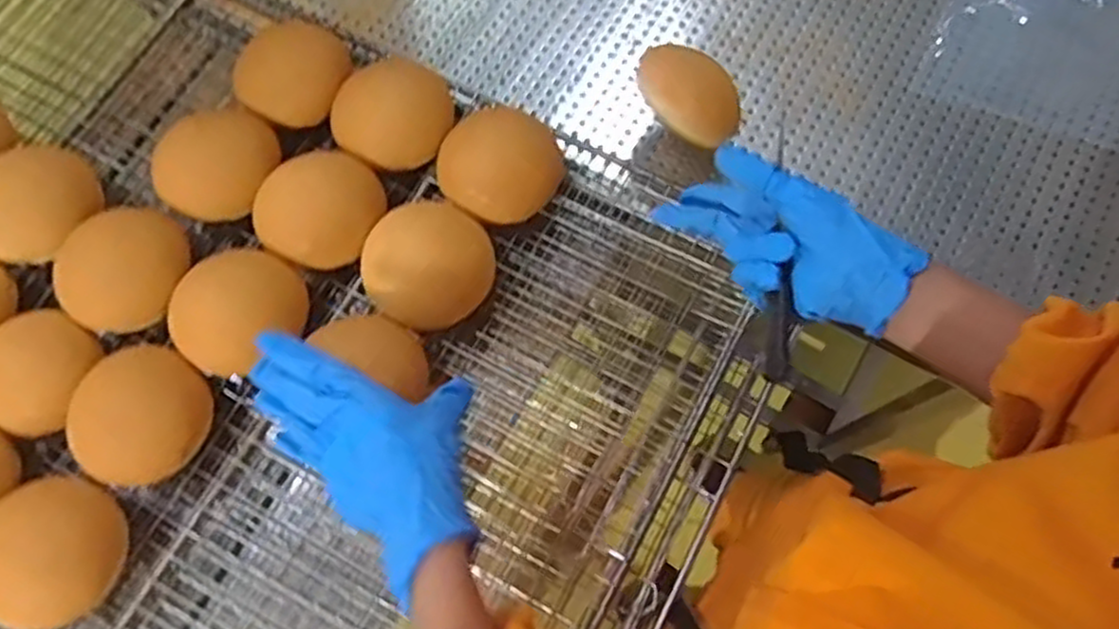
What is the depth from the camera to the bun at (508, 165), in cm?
60.9
